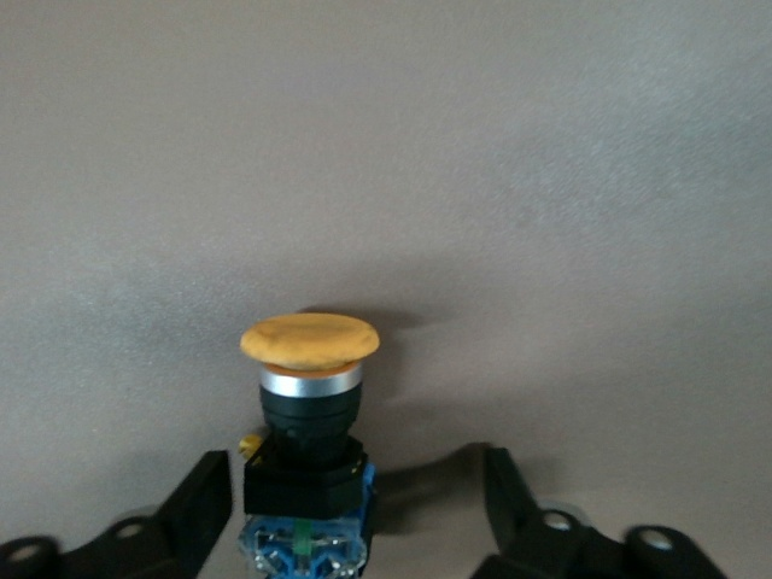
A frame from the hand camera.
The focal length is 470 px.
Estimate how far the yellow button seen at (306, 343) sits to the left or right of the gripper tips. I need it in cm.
1.2 cm left
